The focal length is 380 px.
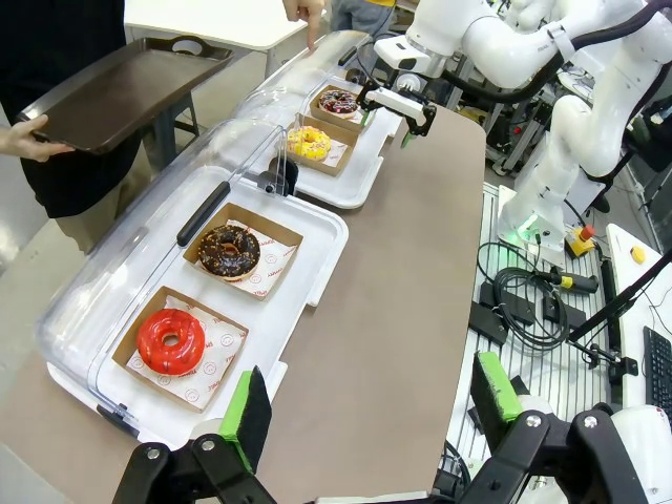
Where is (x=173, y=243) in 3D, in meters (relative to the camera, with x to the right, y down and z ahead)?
(-0.167, -0.014, 0.373)

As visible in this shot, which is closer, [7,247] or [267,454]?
[267,454]

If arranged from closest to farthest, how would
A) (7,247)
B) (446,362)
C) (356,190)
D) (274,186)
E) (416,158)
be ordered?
(446,362) → (274,186) → (356,190) → (416,158) → (7,247)

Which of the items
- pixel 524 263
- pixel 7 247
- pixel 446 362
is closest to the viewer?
pixel 446 362

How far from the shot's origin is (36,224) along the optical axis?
148.8cm

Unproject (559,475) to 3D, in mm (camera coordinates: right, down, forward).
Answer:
(67, 66, 87)

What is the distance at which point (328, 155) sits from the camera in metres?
0.769

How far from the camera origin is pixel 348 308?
1.907 ft

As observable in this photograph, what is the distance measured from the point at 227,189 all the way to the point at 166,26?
1.117 m

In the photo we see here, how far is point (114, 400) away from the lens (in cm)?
40.2

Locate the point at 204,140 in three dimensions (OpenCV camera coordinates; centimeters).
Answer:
(-18.4, -16.4, 50.0)

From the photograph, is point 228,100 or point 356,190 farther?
point 228,100

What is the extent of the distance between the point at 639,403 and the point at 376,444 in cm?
71.4

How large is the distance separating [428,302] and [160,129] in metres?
1.501

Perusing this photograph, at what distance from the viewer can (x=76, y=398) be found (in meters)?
0.405

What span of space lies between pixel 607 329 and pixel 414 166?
0.710 metres

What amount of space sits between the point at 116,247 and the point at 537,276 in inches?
35.99

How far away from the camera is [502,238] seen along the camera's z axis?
0.962 m

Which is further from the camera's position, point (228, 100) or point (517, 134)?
point (517, 134)

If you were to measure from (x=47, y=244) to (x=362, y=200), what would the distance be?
160.7 centimetres

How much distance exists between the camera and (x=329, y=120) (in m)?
0.828

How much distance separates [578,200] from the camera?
78.76 inches

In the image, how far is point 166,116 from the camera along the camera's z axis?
152.8cm
